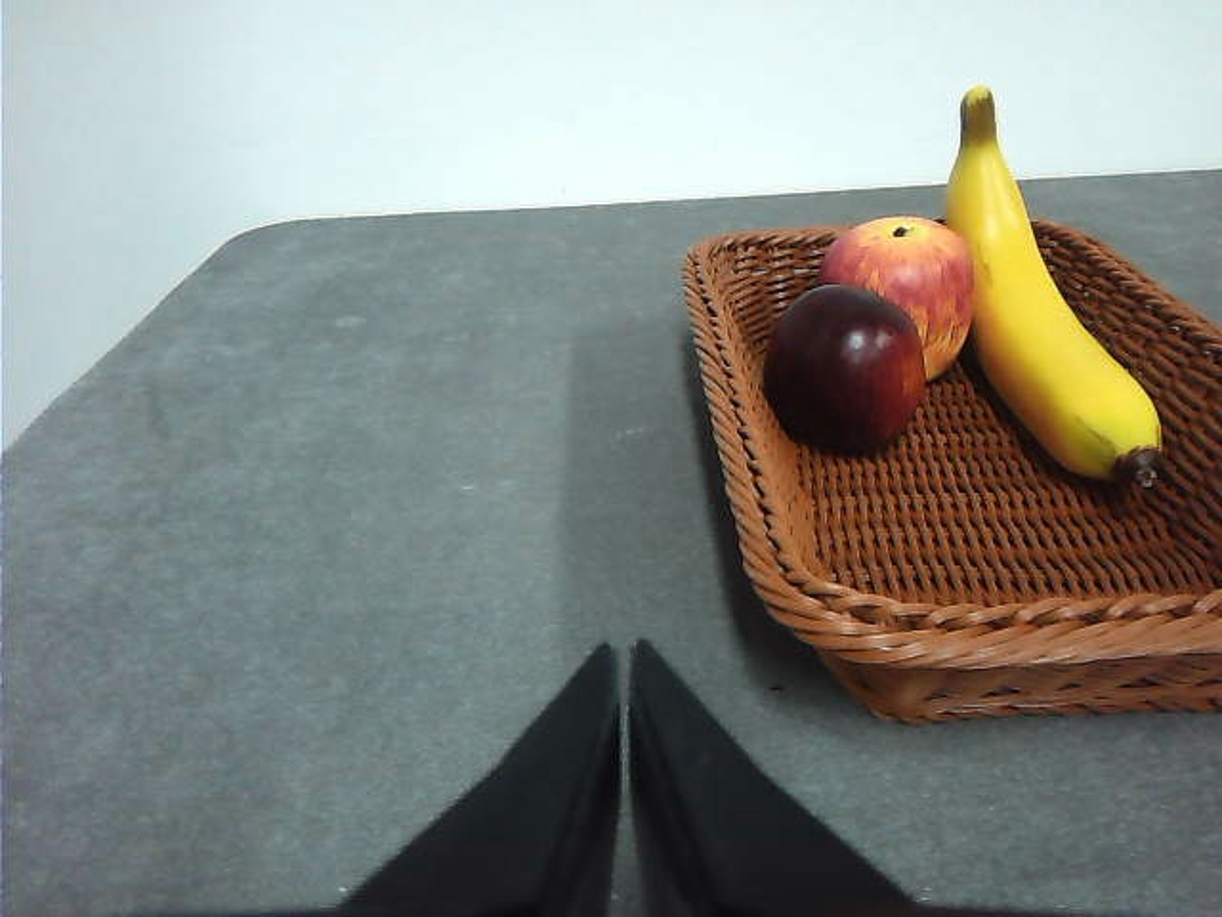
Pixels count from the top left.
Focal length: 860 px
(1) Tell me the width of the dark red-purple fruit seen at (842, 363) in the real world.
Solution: 6.2 cm
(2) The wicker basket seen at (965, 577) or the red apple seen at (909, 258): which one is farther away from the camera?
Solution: the red apple
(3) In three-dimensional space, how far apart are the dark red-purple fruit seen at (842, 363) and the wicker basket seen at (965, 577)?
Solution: 9.0 cm
